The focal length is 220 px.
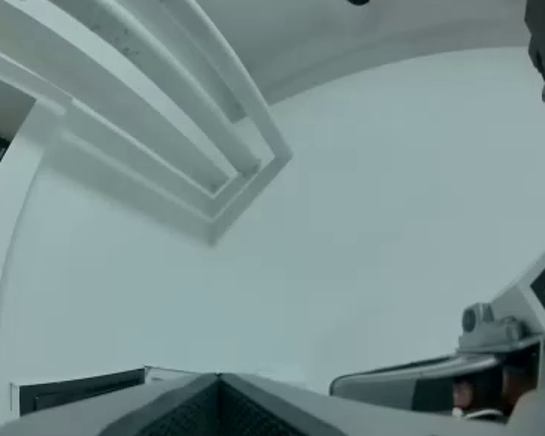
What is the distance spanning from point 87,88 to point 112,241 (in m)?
0.646

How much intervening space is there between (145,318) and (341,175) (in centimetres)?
106.1

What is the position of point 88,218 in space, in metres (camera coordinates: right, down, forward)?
(-0.604, -0.023, 0.601)

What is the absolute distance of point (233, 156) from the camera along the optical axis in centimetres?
123.1

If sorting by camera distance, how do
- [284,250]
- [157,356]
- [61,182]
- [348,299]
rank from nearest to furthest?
[61,182], [157,356], [348,299], [284,250]

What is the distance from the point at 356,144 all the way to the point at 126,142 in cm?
107.6

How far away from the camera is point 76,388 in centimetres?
21.4

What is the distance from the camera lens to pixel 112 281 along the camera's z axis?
61.3 centimetres

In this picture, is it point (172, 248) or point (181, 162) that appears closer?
point (172, 248)

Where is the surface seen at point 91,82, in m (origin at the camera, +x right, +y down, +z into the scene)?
(-0.662, -0.582, 0.675)

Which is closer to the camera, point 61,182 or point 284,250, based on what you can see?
point 61,182

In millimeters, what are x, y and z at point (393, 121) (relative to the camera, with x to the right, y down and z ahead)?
(605, -484, 1101)

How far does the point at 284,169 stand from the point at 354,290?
72.2 centimetres

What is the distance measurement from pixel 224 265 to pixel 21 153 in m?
0.994

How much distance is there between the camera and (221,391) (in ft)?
0.275

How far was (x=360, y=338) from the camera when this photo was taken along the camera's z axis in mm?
768

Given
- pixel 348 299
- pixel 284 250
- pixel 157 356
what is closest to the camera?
pixel 157 356

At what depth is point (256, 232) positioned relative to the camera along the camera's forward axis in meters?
1.168

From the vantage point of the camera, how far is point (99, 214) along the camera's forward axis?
645 mm

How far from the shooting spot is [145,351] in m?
0.633

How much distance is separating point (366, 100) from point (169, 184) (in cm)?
114.3

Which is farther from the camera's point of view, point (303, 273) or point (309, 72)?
point (309, 72)

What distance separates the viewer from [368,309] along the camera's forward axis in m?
0.806
